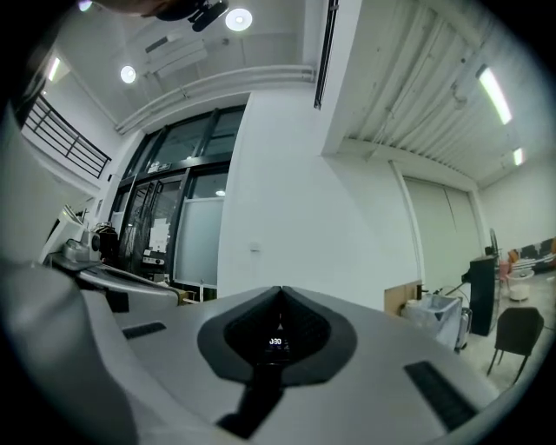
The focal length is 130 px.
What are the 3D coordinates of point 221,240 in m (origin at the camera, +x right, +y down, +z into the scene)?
(-0.613, 0.177, 1.285)

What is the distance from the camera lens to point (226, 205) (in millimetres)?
1388

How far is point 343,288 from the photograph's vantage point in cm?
112.2

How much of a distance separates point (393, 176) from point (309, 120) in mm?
1522

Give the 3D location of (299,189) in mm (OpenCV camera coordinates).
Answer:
(209, -378, 1415)

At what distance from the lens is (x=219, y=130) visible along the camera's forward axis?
2380 mm

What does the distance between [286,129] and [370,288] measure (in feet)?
7.57

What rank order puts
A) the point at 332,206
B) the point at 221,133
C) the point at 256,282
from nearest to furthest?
the point at 256,282, the point at 332,206, the point at 221,133

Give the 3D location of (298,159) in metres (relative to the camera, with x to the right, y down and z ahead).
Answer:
(0.224, -0.792, 1.529)

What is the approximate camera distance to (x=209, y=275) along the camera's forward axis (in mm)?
1508

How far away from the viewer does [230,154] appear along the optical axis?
190.1 cm

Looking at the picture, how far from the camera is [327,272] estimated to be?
1.17 metres

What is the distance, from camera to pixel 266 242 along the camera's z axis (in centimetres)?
127.1

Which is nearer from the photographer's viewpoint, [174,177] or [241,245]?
[241,245]

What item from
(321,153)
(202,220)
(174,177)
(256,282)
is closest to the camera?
(256,282)

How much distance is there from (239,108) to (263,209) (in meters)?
3.01

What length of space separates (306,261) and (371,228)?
816 millimetres

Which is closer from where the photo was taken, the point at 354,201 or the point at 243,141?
the point at 354,201

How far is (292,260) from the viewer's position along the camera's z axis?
1219mm

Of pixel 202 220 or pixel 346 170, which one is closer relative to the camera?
pixel 346 170

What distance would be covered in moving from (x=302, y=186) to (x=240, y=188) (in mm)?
710

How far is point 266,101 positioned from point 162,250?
125.51 inches

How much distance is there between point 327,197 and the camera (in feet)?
4.53
